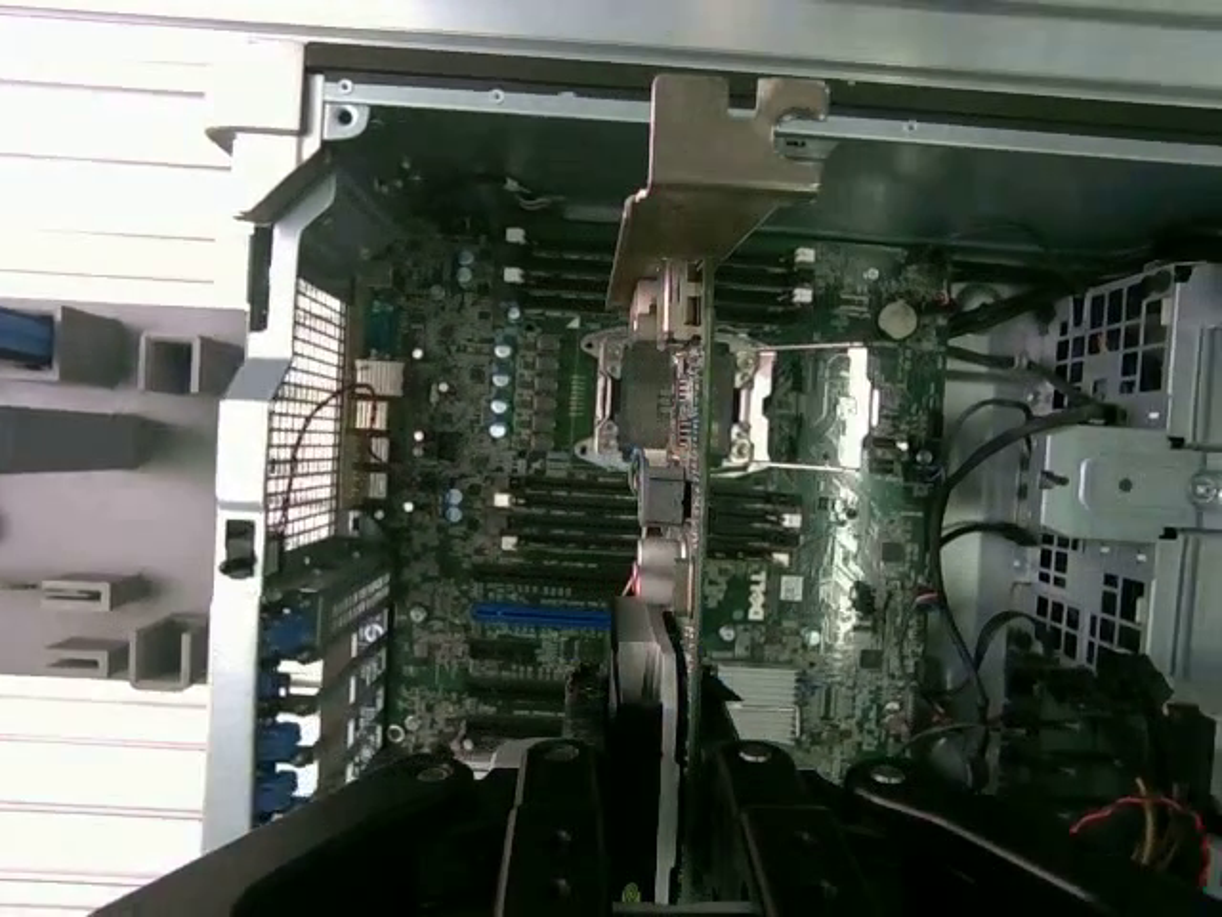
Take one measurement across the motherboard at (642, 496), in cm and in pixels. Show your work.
True size ~ 29.2 cm
Endpoints: (361, 487), (920, 505)
Size in the image = sqrt((920 - 361)**2 + (505 - 487)**2) = 559 px
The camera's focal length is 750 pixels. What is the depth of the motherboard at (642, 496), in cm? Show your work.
Distance from the camera = focal length * true size / size in the image = 750 * 29.2 / 559 = 39.2 cm
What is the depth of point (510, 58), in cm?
24.4
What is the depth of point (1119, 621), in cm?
34.3
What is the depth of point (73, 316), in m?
0.374
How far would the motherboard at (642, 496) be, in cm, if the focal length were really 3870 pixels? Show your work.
Distance from the camera = focal length * true size / size in the image = 3870 * 29.2 / 559 = 202.2 cm
